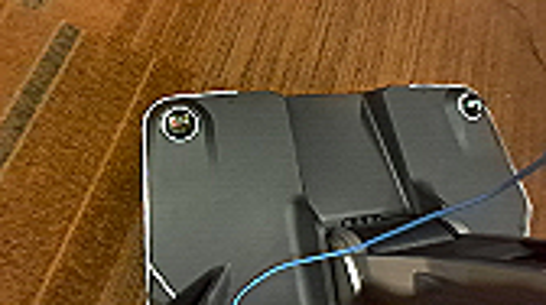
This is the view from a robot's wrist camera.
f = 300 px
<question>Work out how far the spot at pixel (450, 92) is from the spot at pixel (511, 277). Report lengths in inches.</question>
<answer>18 in.</answer>
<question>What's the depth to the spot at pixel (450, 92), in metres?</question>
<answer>0.57 m.</answer>
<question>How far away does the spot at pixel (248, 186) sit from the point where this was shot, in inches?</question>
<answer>17 in.</answer>
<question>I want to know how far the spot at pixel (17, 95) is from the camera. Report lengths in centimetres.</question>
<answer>65 cm.</answer>
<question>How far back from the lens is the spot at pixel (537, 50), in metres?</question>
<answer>1.08 m.</answer>
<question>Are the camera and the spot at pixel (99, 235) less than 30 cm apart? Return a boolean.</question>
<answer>False</answer>
